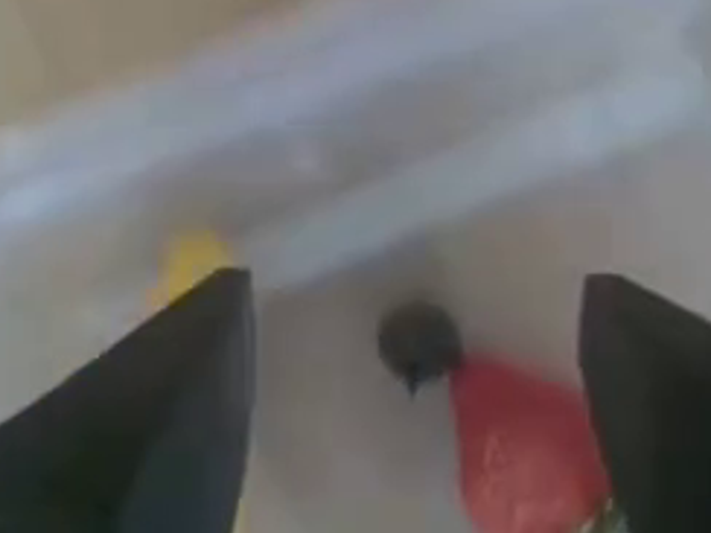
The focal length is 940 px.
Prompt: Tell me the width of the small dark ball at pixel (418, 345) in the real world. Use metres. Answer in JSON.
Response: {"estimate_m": 0.015}

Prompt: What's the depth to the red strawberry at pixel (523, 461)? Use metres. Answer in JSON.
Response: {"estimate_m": 0.168}

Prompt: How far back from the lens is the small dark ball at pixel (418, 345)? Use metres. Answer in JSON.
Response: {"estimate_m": 0.177}

